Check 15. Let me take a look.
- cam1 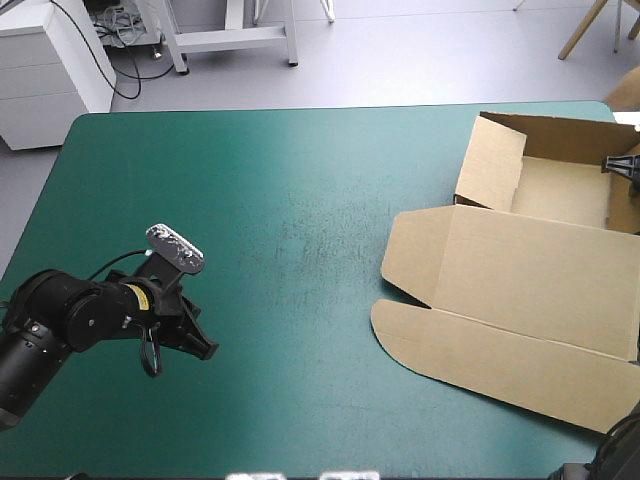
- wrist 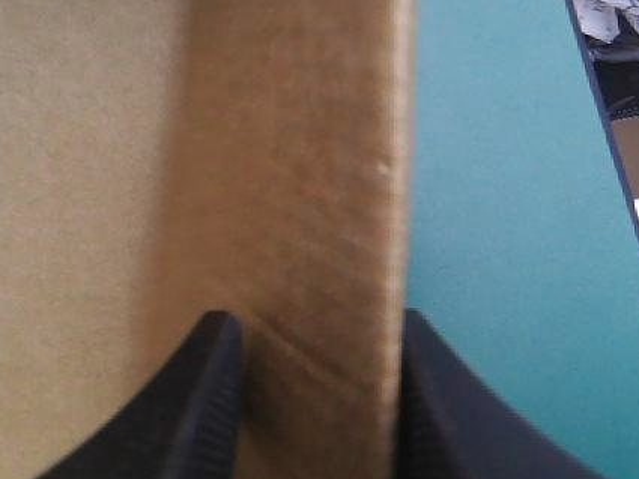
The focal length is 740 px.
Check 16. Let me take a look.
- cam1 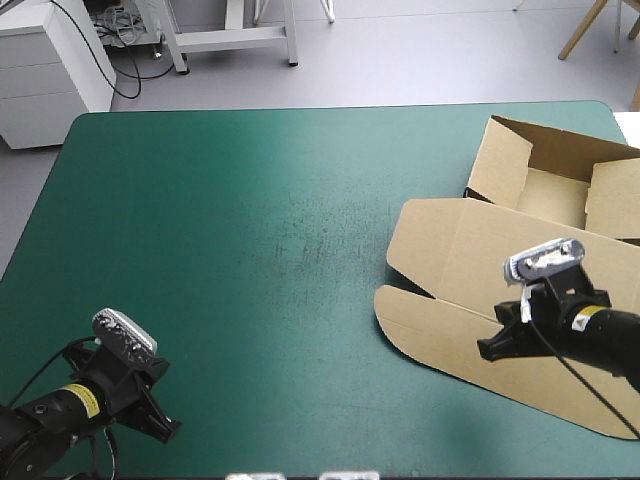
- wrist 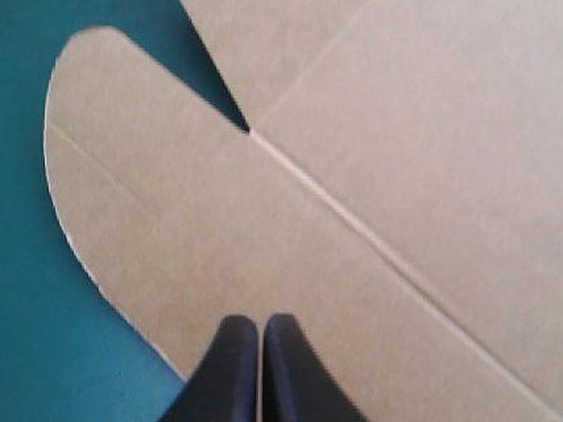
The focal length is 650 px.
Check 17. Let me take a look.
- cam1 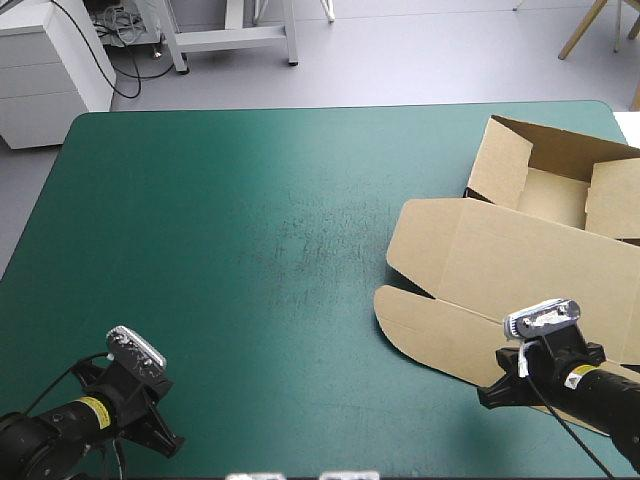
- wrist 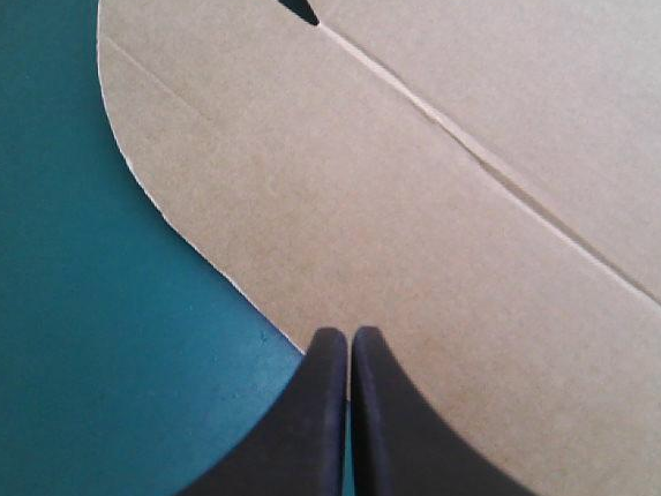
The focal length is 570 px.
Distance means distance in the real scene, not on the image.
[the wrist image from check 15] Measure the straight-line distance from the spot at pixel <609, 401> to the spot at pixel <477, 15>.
~0.130 m

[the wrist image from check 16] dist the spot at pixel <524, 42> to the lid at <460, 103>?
~0.032 m

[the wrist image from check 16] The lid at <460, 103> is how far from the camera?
~0.259 m

